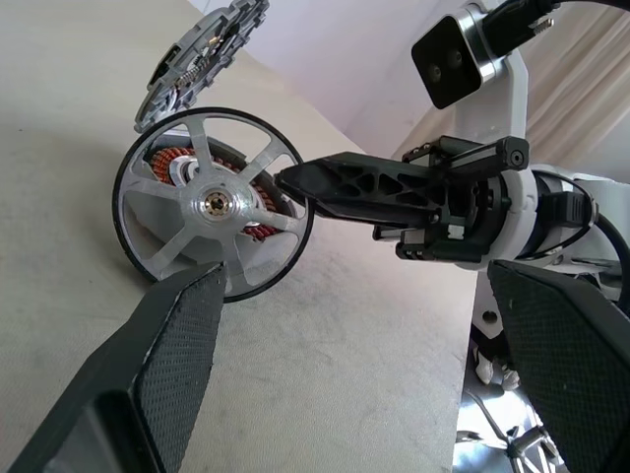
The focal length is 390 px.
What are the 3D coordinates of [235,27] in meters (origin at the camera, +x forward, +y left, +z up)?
(0.182, 0.040, 0.104)

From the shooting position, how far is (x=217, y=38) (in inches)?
6.75

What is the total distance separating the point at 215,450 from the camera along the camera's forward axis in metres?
0.137

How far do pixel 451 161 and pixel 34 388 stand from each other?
18.0 cm

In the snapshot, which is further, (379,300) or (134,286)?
(379,300)

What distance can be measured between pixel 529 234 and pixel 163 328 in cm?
17.1

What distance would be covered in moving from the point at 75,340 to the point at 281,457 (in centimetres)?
8.9

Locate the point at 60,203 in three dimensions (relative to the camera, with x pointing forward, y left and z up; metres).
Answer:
(0.177, 0.121, 0.019)

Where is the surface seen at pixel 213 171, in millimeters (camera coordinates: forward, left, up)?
(165, 45, 30)

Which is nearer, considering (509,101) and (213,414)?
(213,414)

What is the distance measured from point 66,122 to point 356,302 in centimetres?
21.8

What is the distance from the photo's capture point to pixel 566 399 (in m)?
0.071

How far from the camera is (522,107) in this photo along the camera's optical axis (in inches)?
7.12

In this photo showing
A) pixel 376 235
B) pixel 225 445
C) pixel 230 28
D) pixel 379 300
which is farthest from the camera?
pixel 379 300

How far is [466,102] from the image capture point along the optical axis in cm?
20.1

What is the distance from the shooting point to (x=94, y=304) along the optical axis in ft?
0.491

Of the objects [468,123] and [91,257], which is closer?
[91,257]

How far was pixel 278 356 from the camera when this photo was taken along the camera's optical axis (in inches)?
7.50

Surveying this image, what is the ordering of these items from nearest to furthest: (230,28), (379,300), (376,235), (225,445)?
(225,445), (230,28), (376,235), (379,300)

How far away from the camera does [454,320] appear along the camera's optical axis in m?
0.352

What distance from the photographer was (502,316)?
0.098 m

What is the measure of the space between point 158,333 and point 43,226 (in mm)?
137

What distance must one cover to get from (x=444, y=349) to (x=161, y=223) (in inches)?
8.98
